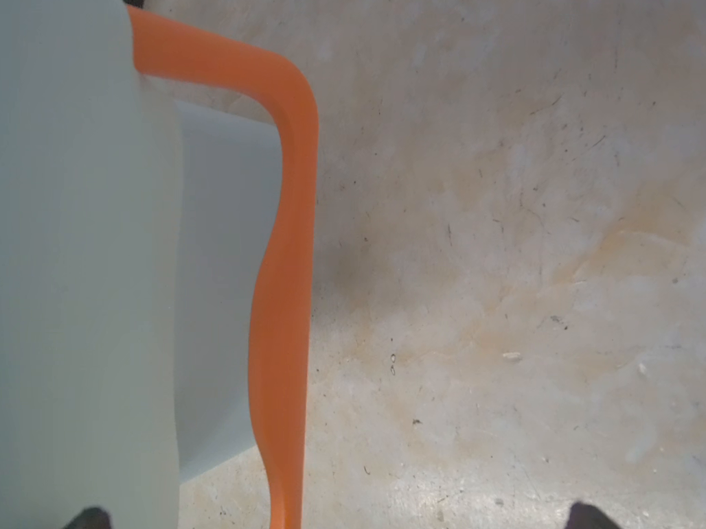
**Tool tip moves 100 millimetres along its heading. Still short of the orange handle afterwards? (Y/N)**
N

**For alignment with the orange handle, would you move the gripper left or right?**
left

**In the wrist-mounted camera's picture, how far above or below the tool's aim does the orange handle appear? (in mm) No need to be exact.**
77 up

